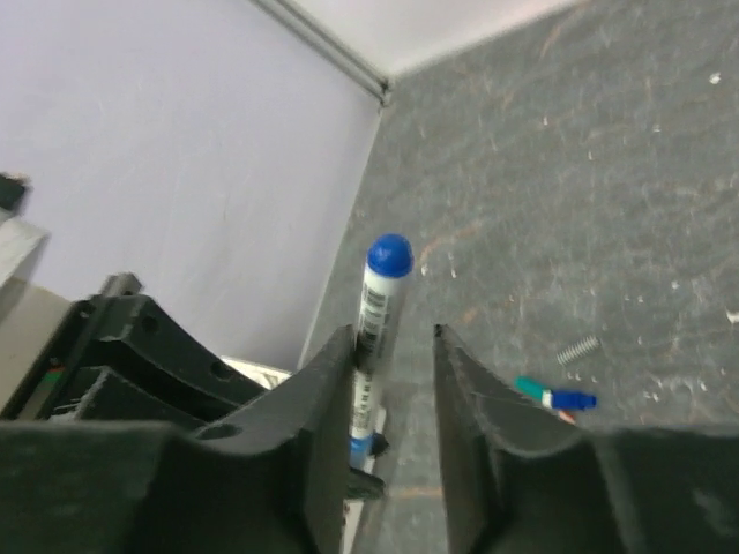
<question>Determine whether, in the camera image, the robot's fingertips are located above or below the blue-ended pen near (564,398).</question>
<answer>above</answer>
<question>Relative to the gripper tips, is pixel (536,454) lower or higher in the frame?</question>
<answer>lower</answer>
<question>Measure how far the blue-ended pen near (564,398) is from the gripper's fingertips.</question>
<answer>283 mm</answer>
